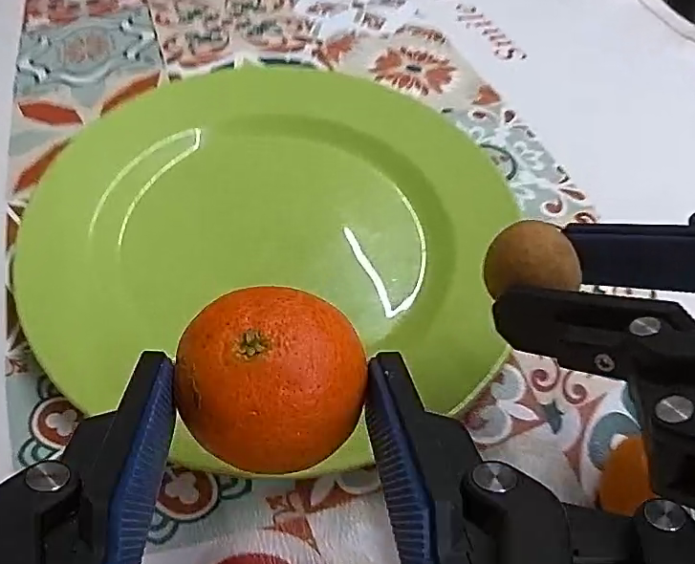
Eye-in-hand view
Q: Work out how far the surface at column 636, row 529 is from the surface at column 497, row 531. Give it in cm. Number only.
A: 2.1
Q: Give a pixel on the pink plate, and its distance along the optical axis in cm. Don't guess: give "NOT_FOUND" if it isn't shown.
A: NOT_FOUND
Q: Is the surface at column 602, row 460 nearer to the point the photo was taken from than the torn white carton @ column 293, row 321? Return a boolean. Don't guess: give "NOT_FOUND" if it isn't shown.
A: NOT_FOUND
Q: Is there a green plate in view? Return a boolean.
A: true
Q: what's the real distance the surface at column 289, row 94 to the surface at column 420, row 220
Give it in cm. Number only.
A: 10.0
